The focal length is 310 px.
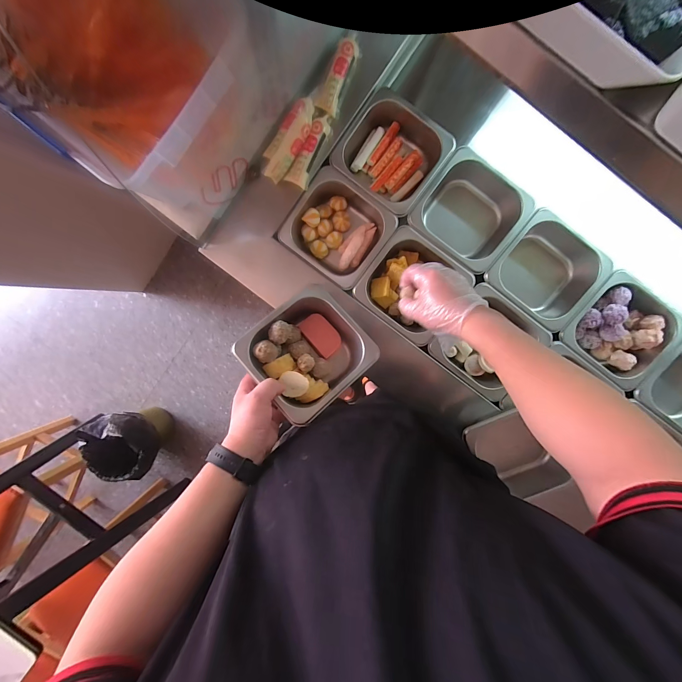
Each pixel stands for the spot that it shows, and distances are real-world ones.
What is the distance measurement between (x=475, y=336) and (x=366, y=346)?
15.9cm

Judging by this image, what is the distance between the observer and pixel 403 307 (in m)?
0.46

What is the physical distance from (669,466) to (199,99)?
642 mm

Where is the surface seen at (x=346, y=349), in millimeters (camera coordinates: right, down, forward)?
(9, 15, 530)

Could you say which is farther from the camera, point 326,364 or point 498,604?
point 326,364

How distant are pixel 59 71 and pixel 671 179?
0.98 m

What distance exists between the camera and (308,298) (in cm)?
48.7

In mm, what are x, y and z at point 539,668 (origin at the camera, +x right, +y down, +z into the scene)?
(93, 154, 143)

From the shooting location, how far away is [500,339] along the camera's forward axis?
0.36m

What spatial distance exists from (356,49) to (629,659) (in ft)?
2.50

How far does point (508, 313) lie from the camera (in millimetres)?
561

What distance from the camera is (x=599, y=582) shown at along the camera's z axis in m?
0.18

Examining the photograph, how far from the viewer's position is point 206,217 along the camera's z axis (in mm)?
552

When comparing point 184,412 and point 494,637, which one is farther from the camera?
point 184,412

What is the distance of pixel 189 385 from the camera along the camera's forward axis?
1.43m

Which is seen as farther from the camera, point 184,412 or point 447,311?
point 184,412

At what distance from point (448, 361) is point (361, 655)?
1.566 ft

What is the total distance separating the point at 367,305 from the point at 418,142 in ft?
1.12

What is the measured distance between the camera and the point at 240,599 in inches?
8.60

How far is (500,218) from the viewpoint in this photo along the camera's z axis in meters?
0.60

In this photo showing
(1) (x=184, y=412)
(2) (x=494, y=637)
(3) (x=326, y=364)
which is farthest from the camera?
(1) (x=184, y=412)

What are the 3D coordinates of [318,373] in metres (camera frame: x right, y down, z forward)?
(-0.035, 0.052, 0.487)

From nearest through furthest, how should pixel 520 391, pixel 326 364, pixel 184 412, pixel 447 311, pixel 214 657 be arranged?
pixel 214 657 < pixel 520 391 < pixel 447 311 < pixel 326 364 < pixel 184 412
